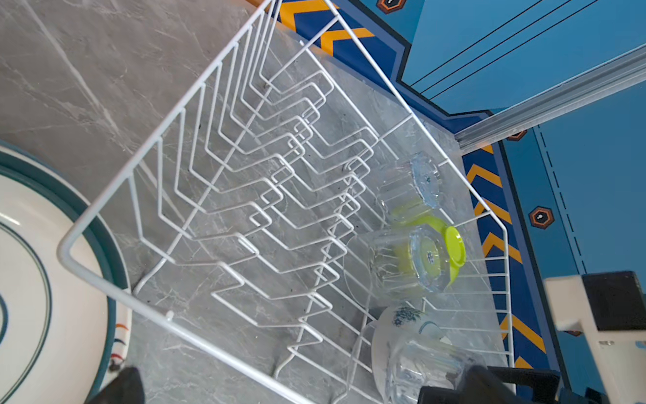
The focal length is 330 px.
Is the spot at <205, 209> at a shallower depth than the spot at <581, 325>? no
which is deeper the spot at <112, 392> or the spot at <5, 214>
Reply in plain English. From the camera's viewpoint, the farther of the spot at <112, 392> and the spot at <5, 214> is the spot at <5, 214>.
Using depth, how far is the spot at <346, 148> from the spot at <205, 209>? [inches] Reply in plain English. The distance from the spot at <346, 148> to the spot at <205, 209> is 9.8 inches.
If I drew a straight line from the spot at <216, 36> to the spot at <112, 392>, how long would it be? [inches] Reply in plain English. Taking depth into account, the spot at <216, 36> and the spot at <112, 392> are 15.1 inches apart.
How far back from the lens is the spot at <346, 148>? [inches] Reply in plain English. Relative to the camera, the spot at <346, 148> sits at a depth of 19.4 inches.
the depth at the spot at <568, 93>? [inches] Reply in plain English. Along the camera's viewing axis, the spot at <568, 93> is 27.7 inches out.
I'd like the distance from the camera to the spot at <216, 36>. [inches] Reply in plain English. The distance between the lens and the spot at <216, 36> is 14.9 inches.
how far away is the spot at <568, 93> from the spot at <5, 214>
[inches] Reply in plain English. Going straight from the spot at <5, 214> to the spot at <568, 93> covers 35.1 inches.
